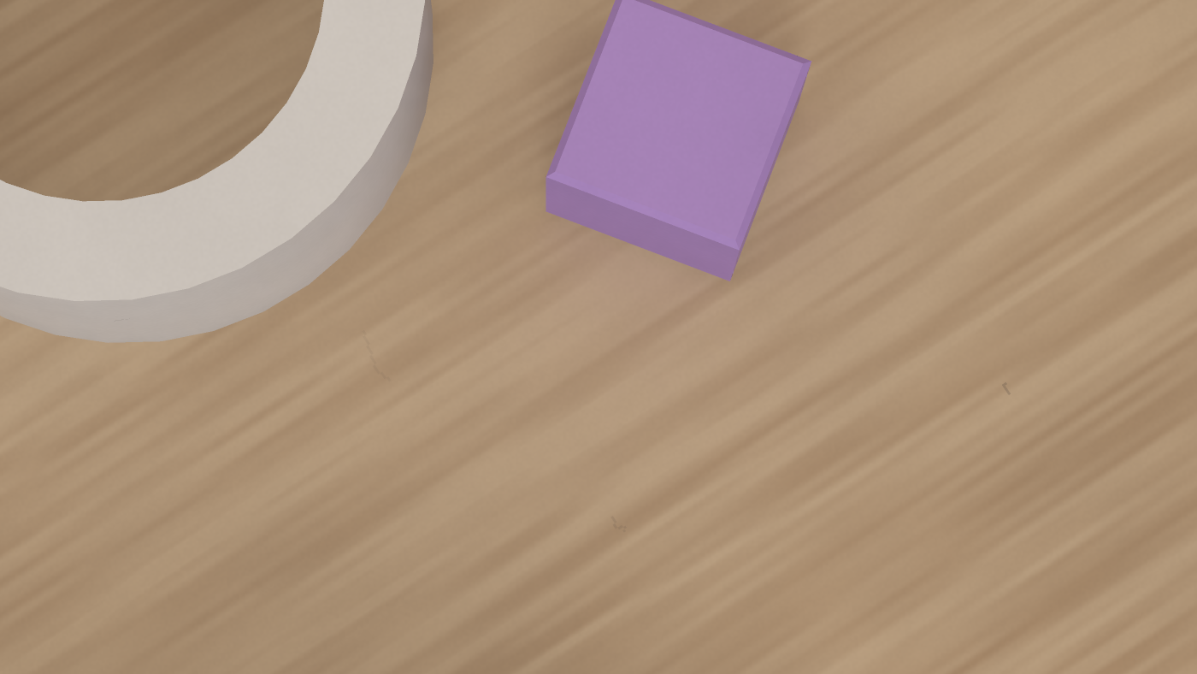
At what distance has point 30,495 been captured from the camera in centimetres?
67.2

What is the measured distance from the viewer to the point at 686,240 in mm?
655

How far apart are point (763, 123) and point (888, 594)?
89 mm

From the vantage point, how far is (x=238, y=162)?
63.3cm

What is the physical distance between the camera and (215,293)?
0.64 meters

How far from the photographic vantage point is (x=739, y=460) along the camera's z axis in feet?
2.21

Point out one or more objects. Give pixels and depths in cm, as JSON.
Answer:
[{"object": "block", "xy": [675, 135], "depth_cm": 64.7}]

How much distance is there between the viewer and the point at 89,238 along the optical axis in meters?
0.63

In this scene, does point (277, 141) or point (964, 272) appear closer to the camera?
point (277, 141)

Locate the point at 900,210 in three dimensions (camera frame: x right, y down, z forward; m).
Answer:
(0.055, -0.023, 0.682)

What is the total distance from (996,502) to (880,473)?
0.070 ft

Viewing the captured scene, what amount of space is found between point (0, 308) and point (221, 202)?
5.5cm

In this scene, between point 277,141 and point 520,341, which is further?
point 520,341

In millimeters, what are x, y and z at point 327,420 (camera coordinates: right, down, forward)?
(-49, 15, 675)

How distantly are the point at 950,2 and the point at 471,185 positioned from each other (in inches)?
3.69

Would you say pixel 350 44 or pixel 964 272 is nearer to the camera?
pixel 350 44

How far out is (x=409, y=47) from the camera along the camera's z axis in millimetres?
636

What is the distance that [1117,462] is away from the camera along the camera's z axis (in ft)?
2.22
